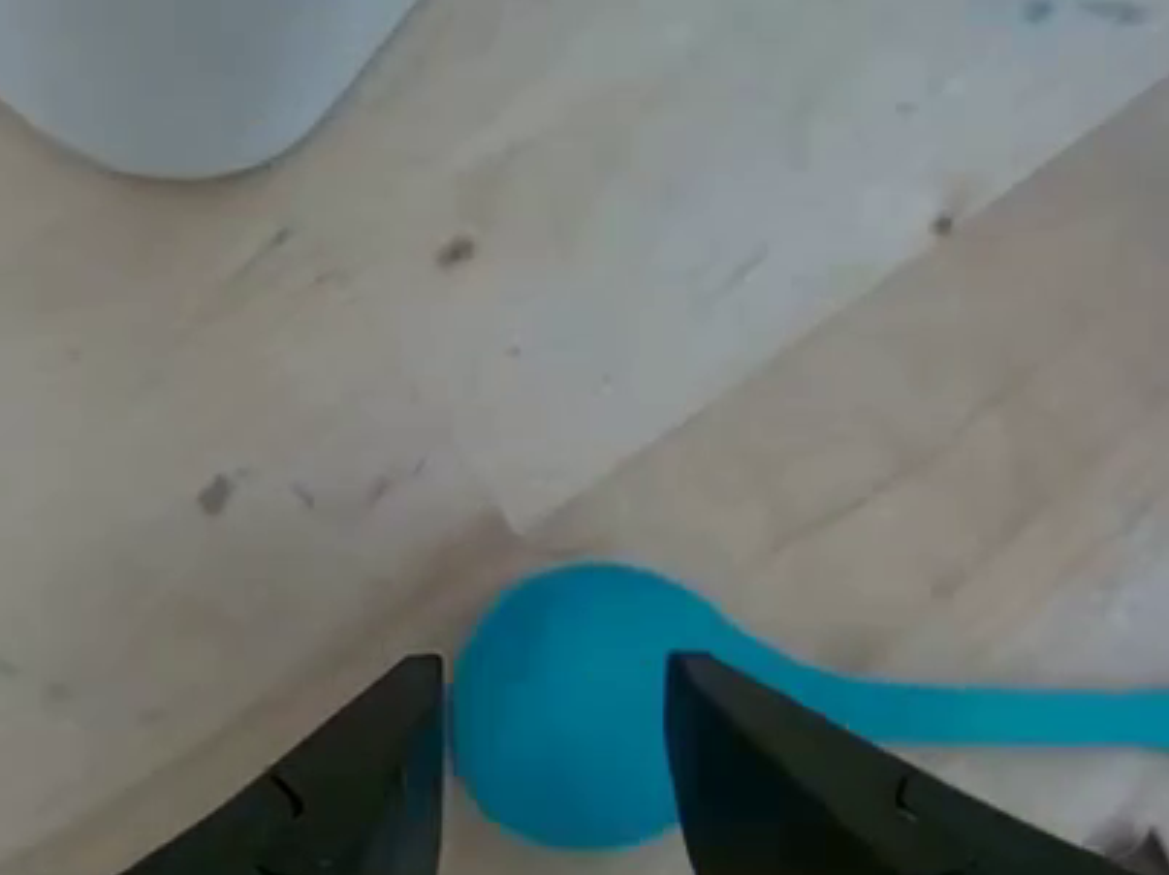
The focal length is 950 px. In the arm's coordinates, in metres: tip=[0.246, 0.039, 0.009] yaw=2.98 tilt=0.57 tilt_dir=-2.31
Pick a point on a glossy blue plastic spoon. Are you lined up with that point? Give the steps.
Glossy blue plastic spoon: pixel (606, 707)
Going straight down, the gripper lands at: (528, 681)
Gap right in the picture ≈ 0.010 m
Gap up in the picture ≈ -0.003 m
Picture right, in the arm's axes = (cos(yaw), sin(yaw)) = (cos(2.98), sin(2.98)) = (-0.987, 0.161)
Picture up, in the arm's axes = (-sin(yaw), cos(yaw)) = (-0.161, -0.987)
Move = gap right · picture right + gap up · picture up = 0.010 · (-0.987, 0.161) + (-0.003) · (-0.161, -0.987) = (-0.009, 0.005) m
New position = tip + move = (0.246, 0.039) + (-0.009, 0.005) = (0.237, 0.044) m
Distance to move = √((-0.009)² + 0.005²) = 0.010 m
Lined up (within 0.02 m)? 0.010 < 0.02, so yes
